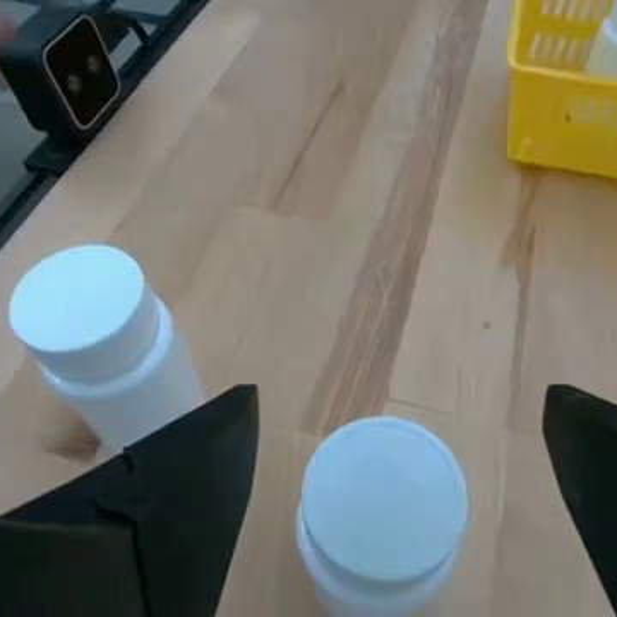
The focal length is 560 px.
will need to grip the round white cap at <383, 489>, how wide is it
A) 3.5 cm
B) 6.1 cm
A

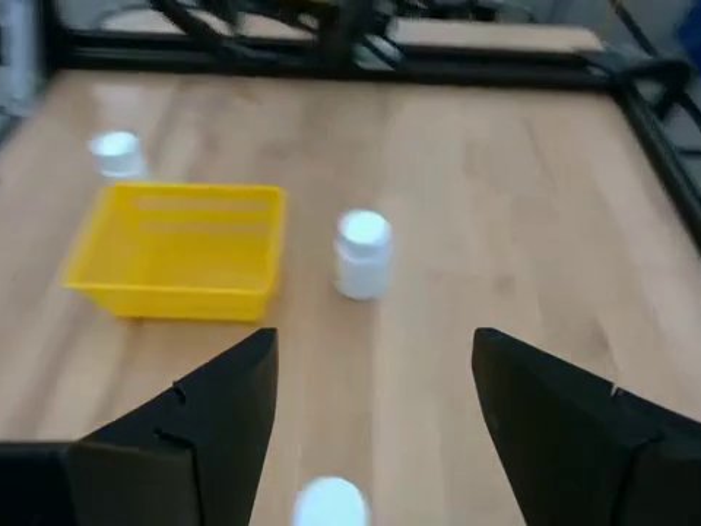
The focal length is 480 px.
will need to grip the yellow basket, how wide is it
A) 7.8 cm
B) 11.0 cm
C) 15.5 cm
D) 21.8 cm
C

